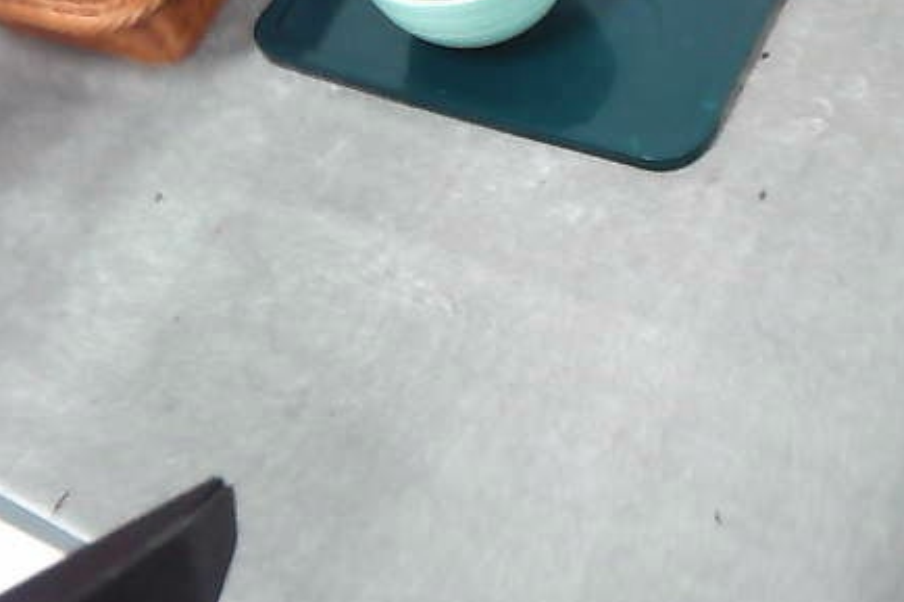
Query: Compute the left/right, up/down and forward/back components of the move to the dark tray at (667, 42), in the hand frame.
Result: right: 1.8 inches, up: 0.5 inches, forward: 15.1 inches
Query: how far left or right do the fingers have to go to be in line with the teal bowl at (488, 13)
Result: left: 1.7 inches
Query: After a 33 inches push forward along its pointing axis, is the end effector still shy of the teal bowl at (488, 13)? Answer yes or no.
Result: no
